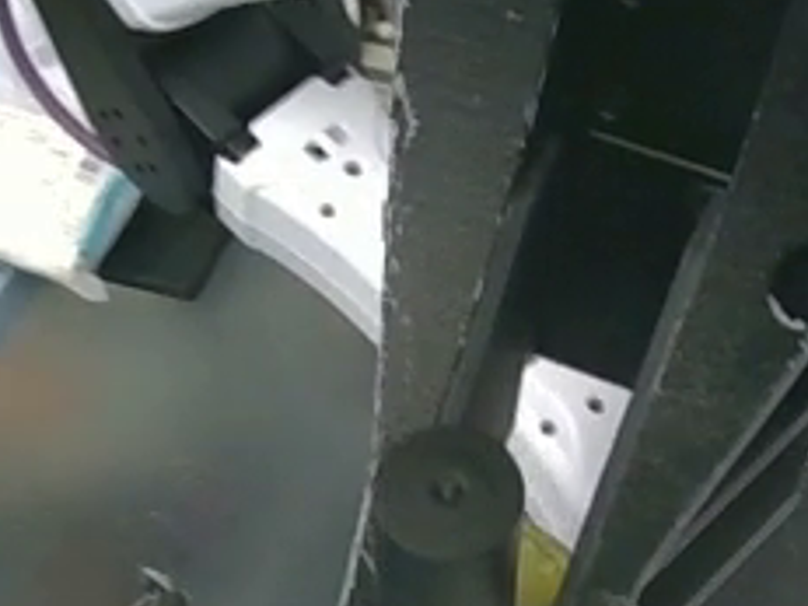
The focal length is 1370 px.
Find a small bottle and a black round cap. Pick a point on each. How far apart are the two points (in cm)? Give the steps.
Small bottle: pixel (470, 576), depth ≈ 13.8 cm
Black round cap: pixel (445, 488), depth ≈ 13.9 cm
Gap across the image ≈ 0.9 cm
Depth gap = 13.9 − 13.8 = 0.1 cm
Total distance = √(gap across the image² + depth gap²) = √(0.9² + 0.1²) = 0.9 cm
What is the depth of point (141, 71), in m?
0.463
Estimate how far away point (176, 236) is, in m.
0.731
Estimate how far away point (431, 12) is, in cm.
15.5
